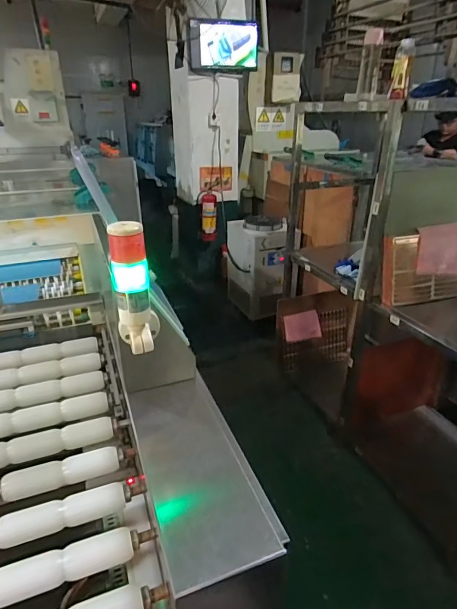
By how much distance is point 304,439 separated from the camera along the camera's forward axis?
6.671ft

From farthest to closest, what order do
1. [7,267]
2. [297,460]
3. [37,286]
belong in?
1. [297,460]
2. [7,267]
3. [37,286]

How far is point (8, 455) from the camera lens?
0.69m

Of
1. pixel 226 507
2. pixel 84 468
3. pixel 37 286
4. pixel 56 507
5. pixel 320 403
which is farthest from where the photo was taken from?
pixel 320 403

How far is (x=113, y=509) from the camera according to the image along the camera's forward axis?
0.61 meters

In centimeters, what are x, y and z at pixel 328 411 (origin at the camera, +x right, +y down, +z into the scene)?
(54.8, 59.0, 216.8)

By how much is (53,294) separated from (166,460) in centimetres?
91.5

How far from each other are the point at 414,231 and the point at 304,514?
4.248 ft

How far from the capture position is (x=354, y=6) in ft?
5.14

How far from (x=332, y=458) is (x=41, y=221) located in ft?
5.51

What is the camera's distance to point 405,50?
1.35m

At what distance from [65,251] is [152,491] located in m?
1.28

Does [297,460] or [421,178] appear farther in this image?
[297,460]

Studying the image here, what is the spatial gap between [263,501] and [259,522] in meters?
0.04

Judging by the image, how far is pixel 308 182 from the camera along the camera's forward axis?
2.80 m

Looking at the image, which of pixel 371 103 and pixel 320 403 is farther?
pixel 320 403

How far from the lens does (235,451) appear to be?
2.068 ft

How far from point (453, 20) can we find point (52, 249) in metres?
1.61

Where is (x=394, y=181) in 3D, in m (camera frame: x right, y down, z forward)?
(0.624, -0.460, 1.480)

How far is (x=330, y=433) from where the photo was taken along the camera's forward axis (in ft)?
6.76

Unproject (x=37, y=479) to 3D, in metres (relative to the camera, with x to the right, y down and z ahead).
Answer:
(-0.311, 0.286, 0.644)

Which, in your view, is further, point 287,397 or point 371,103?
point 287,397

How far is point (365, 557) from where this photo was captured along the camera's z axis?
1.58 meters
